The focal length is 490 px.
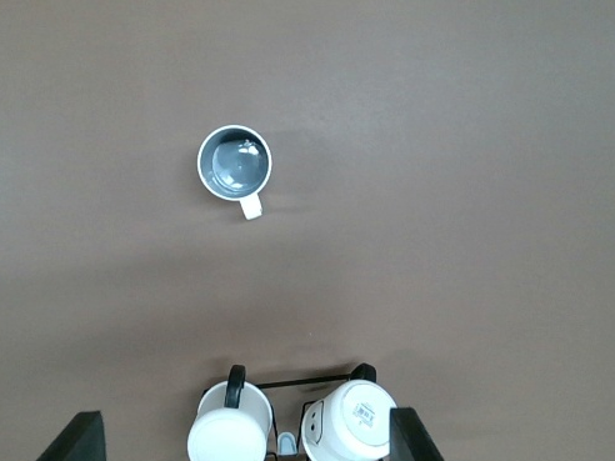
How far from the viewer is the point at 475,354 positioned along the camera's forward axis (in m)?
0.668

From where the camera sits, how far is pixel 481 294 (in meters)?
0.660

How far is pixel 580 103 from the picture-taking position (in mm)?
640

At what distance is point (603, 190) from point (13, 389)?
0.839m

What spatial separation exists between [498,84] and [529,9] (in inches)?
3.85

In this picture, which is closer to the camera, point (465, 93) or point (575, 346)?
point (465, 93)

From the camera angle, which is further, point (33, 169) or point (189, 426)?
point (189, 426)

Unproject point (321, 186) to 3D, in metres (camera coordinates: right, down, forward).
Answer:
(0.018, -0.057, 0.633)

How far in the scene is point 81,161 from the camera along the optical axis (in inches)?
24.07

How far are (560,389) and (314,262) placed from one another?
1.266ft

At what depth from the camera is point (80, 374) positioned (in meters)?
0.639

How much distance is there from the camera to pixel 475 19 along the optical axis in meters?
0.621

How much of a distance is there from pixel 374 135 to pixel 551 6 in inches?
10.67

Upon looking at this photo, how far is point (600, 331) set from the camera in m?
0.674

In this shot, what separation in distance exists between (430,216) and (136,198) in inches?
15.16

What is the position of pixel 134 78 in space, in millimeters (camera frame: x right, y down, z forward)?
(-220, -194, 605)

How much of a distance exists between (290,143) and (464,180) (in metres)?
0.231

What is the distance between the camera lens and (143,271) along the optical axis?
0.630 meters

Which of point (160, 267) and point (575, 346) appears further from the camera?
point (575, 346)

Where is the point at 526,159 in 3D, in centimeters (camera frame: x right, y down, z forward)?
(28.4, -9.2, 64.4)

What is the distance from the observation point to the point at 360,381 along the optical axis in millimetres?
547
